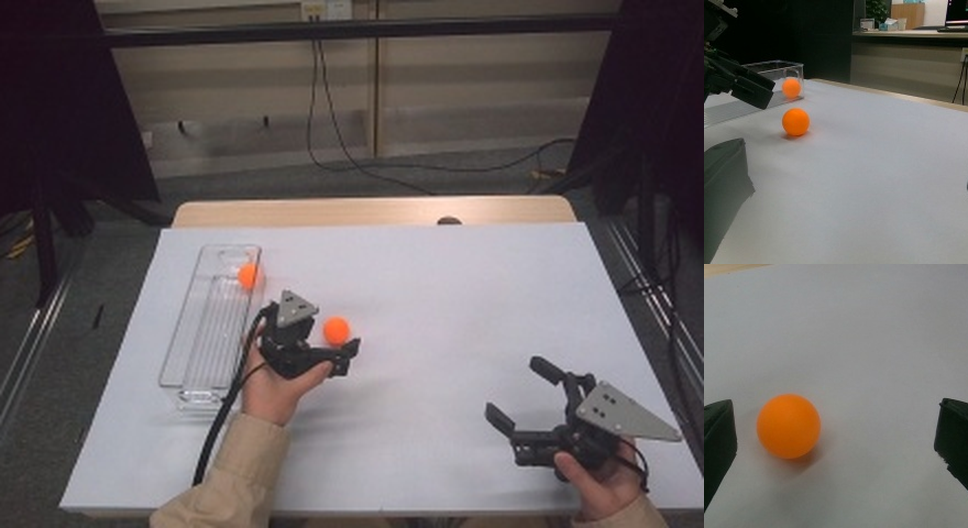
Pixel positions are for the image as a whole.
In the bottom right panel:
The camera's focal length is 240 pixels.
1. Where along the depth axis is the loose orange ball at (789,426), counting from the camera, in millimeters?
136 millimeters
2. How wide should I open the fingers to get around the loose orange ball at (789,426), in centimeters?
3.8 centimeters
